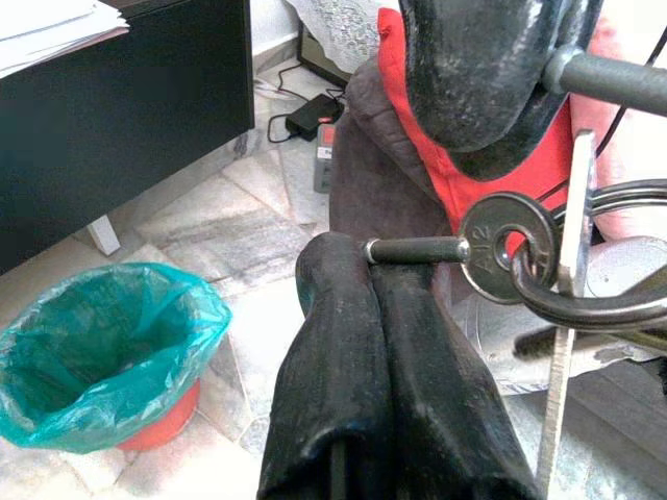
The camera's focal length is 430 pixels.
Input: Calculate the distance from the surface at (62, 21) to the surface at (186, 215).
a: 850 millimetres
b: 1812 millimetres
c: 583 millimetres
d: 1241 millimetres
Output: c
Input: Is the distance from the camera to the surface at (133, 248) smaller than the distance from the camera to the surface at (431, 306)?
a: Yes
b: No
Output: b
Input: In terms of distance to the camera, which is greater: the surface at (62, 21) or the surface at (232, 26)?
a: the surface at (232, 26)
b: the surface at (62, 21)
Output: a
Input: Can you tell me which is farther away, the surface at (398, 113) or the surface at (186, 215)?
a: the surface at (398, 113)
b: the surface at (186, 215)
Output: b
